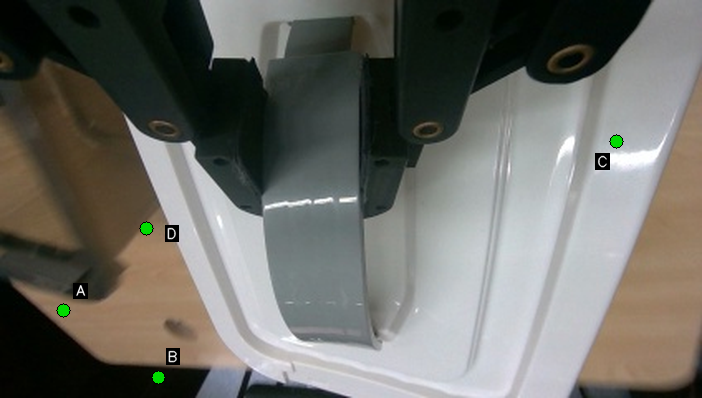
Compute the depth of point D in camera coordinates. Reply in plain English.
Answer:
From the viewpoint of this photo, point D is 0.376 m away.
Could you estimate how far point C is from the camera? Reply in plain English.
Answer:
Point C is at a depth of 0.091 m.
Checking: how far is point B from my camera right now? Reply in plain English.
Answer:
The range from the camera to point B is 1.312 m.
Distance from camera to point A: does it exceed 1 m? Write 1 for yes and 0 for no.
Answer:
0
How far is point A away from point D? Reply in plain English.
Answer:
The vector from point A to point D has a length of 0.302 m.
